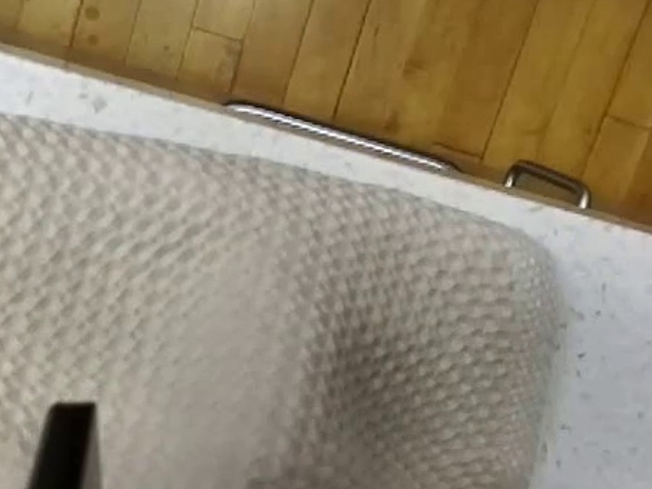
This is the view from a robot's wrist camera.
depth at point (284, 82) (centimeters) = 104.1
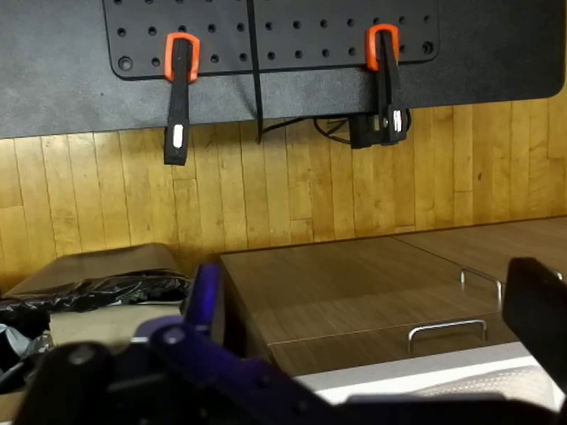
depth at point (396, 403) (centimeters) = 9.8
